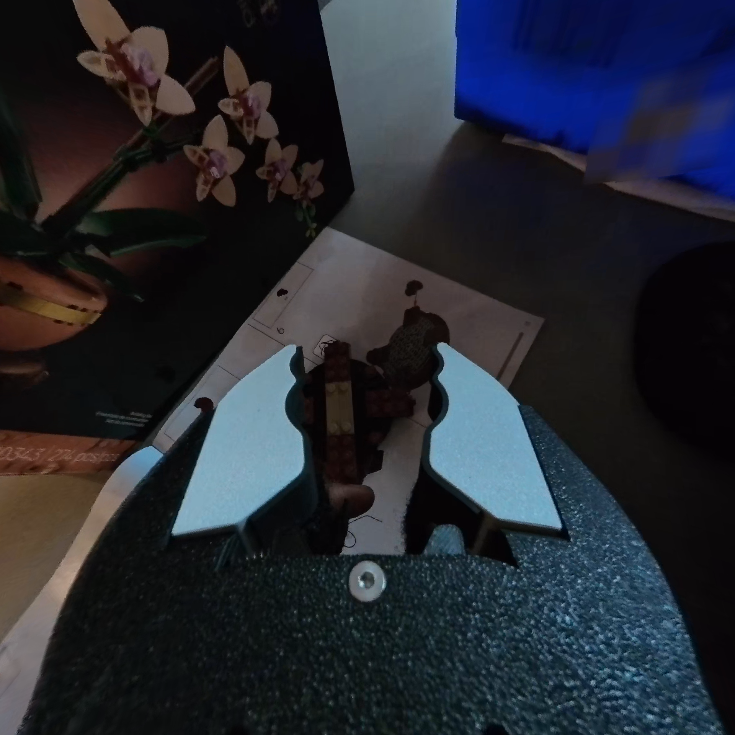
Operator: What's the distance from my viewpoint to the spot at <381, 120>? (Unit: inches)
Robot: 10.5 inches
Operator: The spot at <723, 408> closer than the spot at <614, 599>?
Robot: no
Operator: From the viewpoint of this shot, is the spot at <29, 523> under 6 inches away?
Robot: no
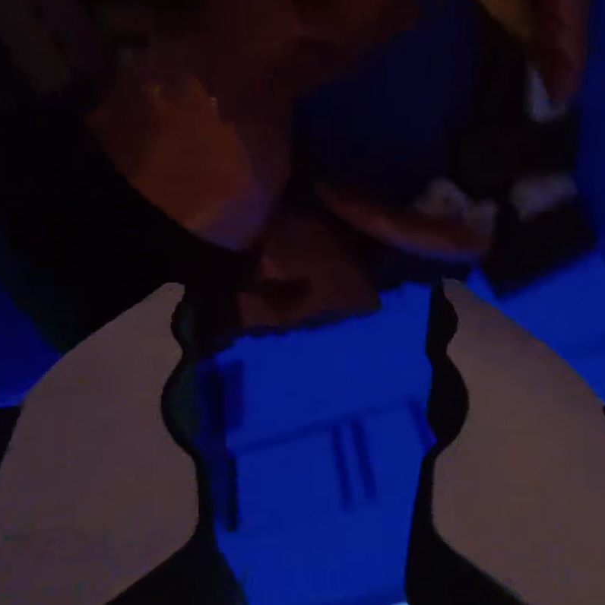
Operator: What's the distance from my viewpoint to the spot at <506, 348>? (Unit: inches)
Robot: 4.0 inches
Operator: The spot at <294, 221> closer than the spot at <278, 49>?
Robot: no
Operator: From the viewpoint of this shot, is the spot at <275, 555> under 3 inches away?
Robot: no
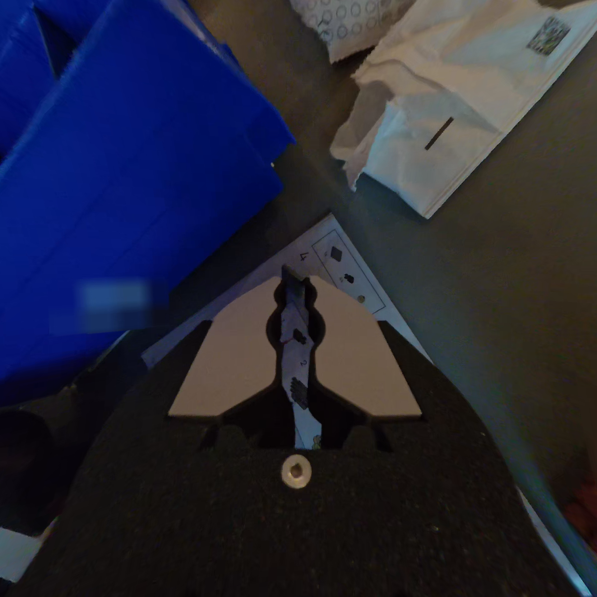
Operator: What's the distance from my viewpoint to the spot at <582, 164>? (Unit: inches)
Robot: 4.4 inches
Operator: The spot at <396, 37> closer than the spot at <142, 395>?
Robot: no
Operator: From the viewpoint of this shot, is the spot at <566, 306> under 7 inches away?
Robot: yes
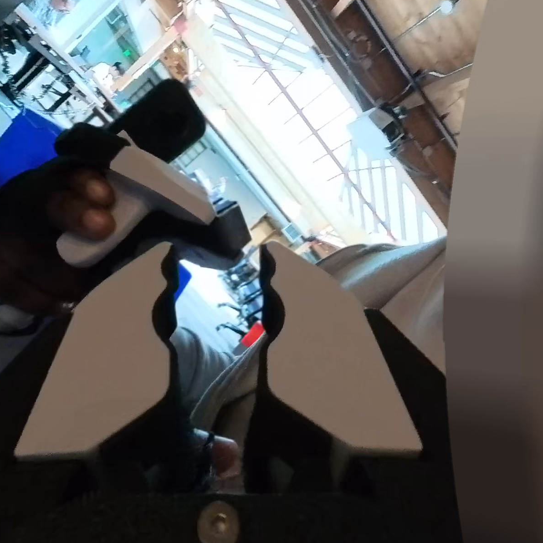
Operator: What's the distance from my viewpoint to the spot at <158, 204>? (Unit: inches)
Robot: 5.7 inches
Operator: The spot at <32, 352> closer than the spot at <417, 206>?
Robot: yes
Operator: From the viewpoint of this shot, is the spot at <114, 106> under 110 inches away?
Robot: no
